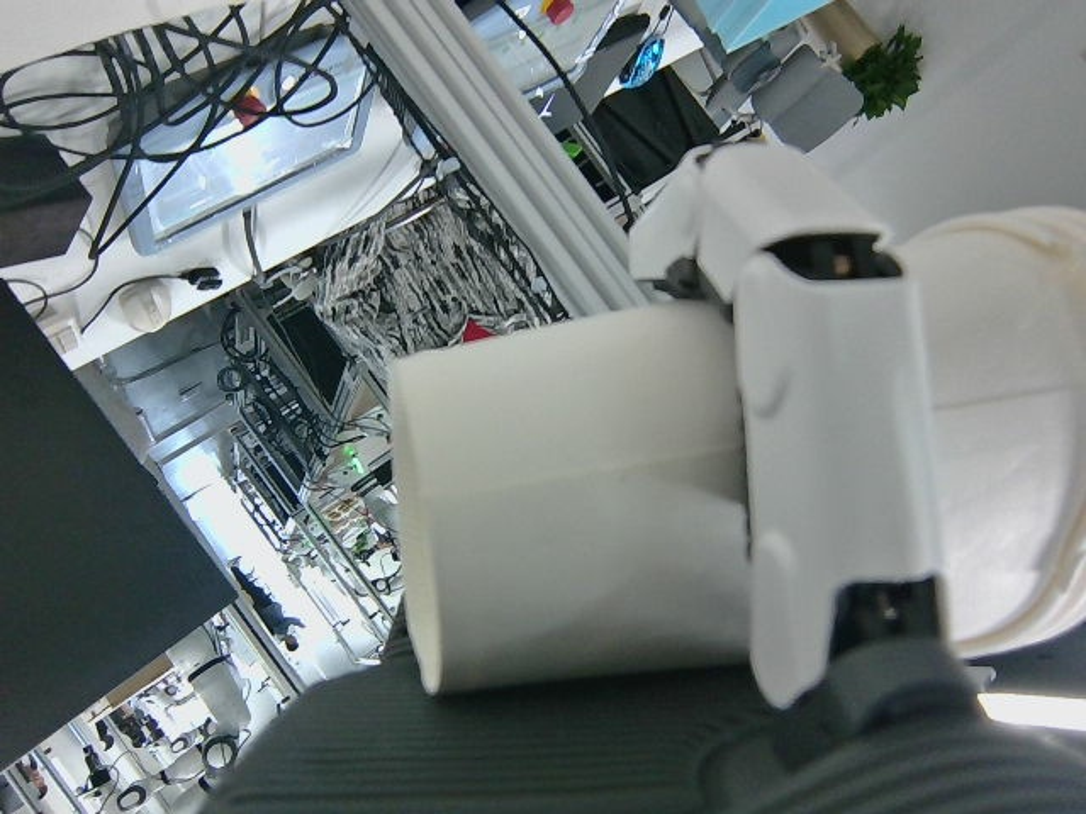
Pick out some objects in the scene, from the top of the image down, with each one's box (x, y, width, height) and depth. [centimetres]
black cable: [0, 0, 375, 258]; 65.0 cm
clear plastic box: [120, 37, 252, 217]; 83.2 cm
black flat panel: [0, 285, 234, 482]; 56.5 cm

